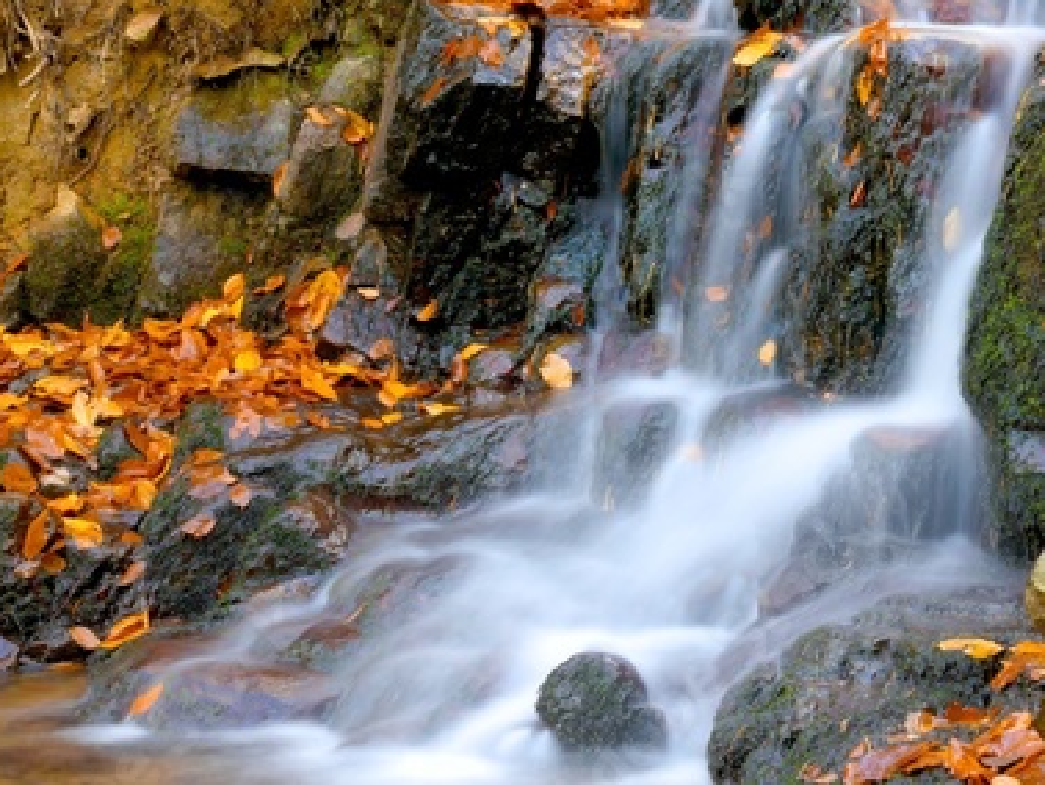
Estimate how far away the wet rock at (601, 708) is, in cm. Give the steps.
Edges: (536, 713), (662, 714)
Real size ~ 33.8 cm
Size in the image = sqrt((662 - 536)**2 + (714 - 713)**2) = 126 px
Focal length ~ 1460 px
Depth = focal length * real size / size in the image = 1460 * 33.8 / 126 = 391.7 cm
